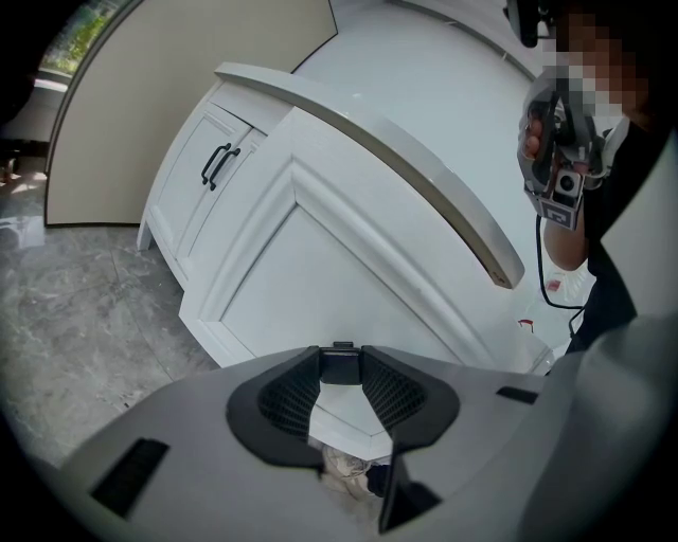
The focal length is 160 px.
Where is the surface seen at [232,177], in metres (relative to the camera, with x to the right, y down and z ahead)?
(-0.266, -0.232, 0.324)

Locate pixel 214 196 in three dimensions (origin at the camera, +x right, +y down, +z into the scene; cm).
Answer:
(-32.6, -19.3, 33.6)

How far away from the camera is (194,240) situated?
1.204ft

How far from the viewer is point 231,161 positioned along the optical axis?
31.3cm

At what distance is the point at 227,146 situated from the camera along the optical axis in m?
0.296

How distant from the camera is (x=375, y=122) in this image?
0.696 feet

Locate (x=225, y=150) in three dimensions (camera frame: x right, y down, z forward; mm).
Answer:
(-293, -307, 303)

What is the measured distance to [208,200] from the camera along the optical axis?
0.340m

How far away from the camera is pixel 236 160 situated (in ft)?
1.023

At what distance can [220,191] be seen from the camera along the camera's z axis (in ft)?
1.087

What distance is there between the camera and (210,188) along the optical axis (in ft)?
1.075

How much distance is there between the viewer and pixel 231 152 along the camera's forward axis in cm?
29.6
